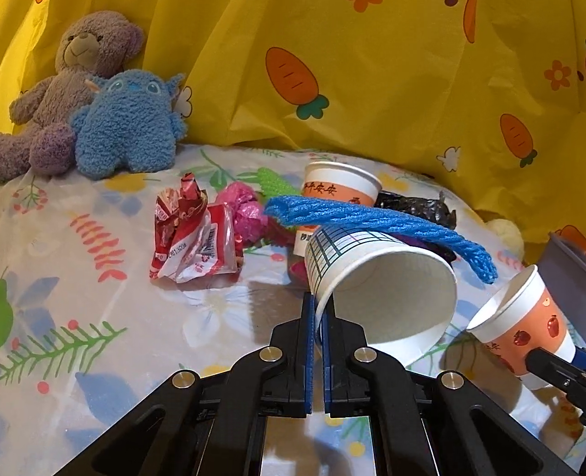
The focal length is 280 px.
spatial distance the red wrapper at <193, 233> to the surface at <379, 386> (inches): 7.1
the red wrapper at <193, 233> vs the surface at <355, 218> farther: red wrapper at <193, 233>
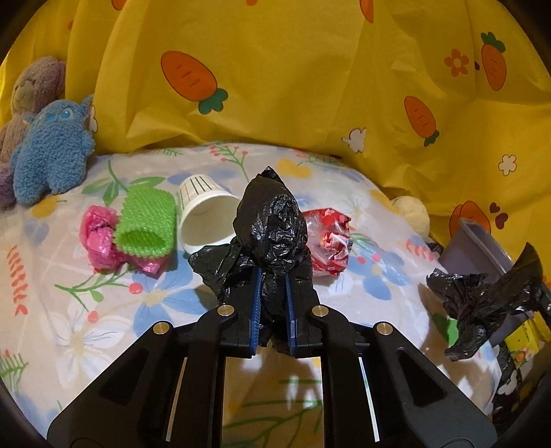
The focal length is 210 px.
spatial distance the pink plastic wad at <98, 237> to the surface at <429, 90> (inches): 26.9
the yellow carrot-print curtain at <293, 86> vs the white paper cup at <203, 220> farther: yellow carrot-print curtain
